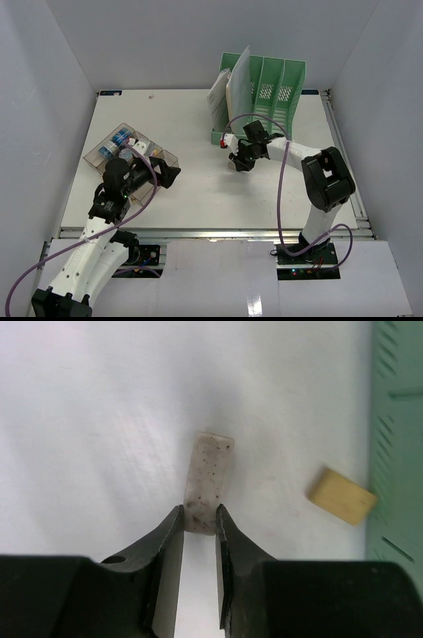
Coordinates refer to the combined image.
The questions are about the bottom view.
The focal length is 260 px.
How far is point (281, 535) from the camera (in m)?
0.170
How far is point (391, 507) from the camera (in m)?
0.140
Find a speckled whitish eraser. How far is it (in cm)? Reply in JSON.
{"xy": [210, 476], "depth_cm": 13.8}
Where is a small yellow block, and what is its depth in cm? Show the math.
Position in the image: (342, 496)
Endpoints: (313, 479), (368, 513)
Size in pixels = √((368 - 313)² + (513 - 479)²) = 65 px
True size ≈ 3.7 cm
Distance = focal length · true size / size in pixels = 260 · 3.7 / 65 = 14.8 cm
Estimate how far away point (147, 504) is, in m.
0.164
